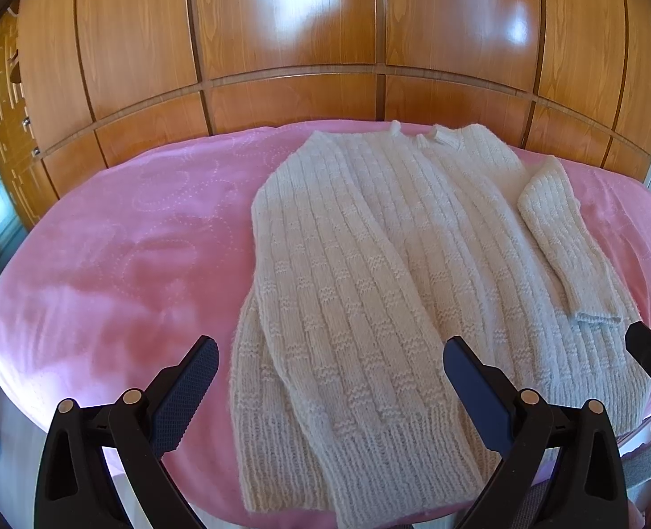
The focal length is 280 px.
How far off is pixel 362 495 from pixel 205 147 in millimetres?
601

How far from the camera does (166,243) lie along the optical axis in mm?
299

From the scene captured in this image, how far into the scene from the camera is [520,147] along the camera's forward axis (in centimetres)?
53.8

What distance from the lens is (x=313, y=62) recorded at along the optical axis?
45.5 cm

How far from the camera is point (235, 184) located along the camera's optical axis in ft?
1.228

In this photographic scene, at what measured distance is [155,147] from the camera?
1.895 feet

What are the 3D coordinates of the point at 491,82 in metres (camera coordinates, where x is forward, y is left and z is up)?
(0.437, -0.373, 0.413)

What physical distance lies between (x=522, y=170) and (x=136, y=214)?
2.028ft

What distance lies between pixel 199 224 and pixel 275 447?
27.6cm

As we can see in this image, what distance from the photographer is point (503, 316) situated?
18.1cm

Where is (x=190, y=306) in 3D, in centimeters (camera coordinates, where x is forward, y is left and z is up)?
(22.6, 12.2, -3.8)

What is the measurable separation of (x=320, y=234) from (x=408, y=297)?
0.355 feet

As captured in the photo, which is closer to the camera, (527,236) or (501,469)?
(501,469)

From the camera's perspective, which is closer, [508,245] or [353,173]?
[508,245]

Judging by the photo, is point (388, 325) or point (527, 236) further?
point (527, 236)

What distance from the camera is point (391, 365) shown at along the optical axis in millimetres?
160

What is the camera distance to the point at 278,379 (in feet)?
0.545
